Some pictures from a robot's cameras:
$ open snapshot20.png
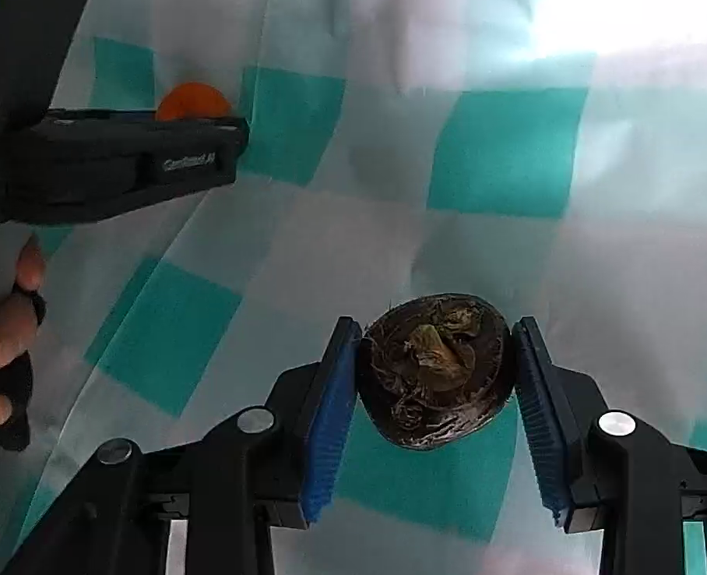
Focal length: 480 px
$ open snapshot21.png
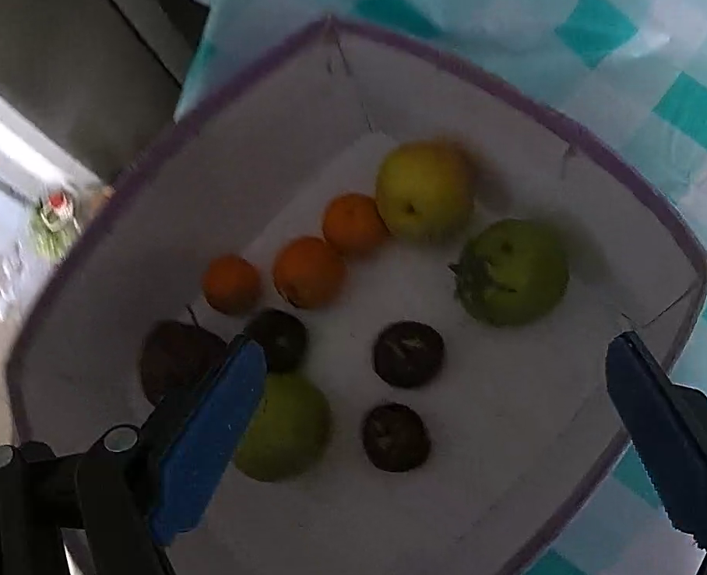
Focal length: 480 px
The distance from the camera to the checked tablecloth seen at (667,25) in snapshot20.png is 0.13 meters.
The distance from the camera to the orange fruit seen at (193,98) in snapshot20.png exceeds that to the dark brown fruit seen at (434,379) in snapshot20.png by 0.10 meters.
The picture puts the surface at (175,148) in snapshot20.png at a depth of 0.12 meters.
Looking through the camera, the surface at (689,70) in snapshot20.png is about 0.13 meters away.
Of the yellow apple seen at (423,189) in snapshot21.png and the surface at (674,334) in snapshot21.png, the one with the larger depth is the yellow apple seen at (423,189) in snapshot21.png.
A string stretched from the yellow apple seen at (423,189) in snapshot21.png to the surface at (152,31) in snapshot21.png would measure 0.46 meters.
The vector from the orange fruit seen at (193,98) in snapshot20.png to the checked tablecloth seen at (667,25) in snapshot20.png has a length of 0.20 meters.
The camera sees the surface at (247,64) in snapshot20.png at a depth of 0.21 meters.
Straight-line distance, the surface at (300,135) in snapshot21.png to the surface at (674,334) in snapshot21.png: 0.25 meters.
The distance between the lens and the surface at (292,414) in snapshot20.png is 0.09 meters.
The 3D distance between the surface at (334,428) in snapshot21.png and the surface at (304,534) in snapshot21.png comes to 0.08 meters.
